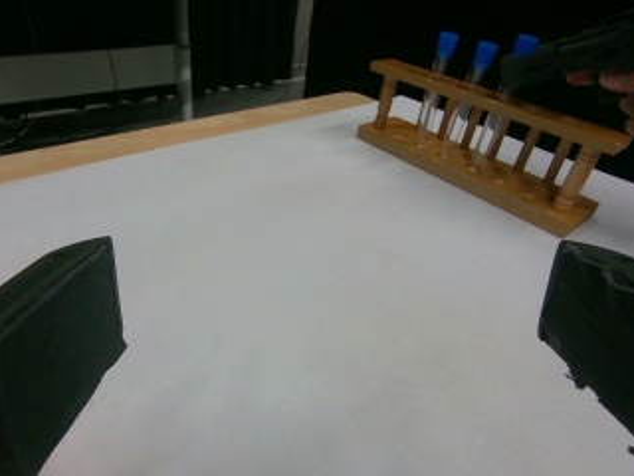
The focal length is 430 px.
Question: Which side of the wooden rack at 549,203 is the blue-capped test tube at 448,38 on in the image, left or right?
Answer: left

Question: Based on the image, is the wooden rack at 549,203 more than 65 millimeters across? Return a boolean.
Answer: true

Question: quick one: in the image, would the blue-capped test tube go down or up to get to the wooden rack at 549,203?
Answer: down

